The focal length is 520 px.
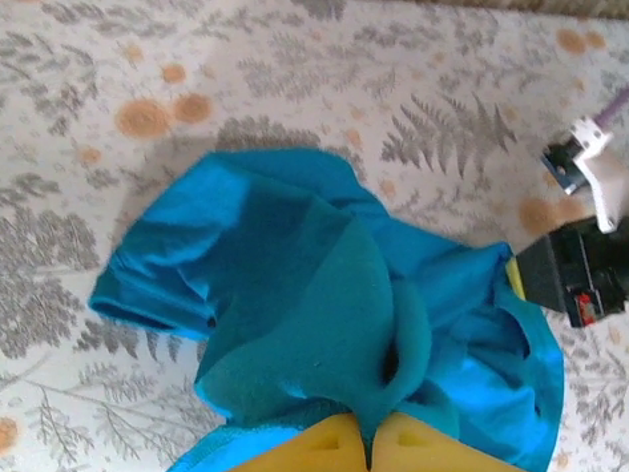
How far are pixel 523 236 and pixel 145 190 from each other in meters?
0.333

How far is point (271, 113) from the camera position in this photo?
18.52 inches

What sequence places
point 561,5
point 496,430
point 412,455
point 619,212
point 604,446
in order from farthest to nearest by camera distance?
point 561,5 → point 604,446 → point 496,430 → point 619,212 → point 412,455

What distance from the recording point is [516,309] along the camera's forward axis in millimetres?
389

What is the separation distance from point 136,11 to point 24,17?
88 mm

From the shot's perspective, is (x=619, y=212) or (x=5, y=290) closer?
(x=619, y=212)

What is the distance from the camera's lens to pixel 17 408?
0.336 metres

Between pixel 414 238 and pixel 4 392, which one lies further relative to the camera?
pixel 414 238

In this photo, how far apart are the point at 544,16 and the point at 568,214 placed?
0.906ft

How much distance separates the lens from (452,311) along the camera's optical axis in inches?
15.52

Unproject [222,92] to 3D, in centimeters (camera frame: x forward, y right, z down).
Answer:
(46.9, -8.0, -12.6)

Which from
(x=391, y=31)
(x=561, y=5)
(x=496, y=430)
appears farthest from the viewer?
(x=561, y=5)

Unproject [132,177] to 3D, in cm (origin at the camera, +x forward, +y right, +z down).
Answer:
(41.8, -14.1, -4.5)

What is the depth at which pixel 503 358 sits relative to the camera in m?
0.379

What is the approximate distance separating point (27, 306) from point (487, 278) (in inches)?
13.16

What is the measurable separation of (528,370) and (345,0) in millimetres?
411

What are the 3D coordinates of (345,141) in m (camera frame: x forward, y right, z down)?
(0.475, 0.029, -0.086)

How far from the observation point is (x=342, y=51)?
20.44 inches

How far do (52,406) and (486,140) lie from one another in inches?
17.02

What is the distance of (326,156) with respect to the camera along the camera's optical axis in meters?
0.427

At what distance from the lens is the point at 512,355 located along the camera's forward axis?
38.2cm

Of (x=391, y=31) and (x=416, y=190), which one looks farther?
(x=391, y=31)

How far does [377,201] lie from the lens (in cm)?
42.6
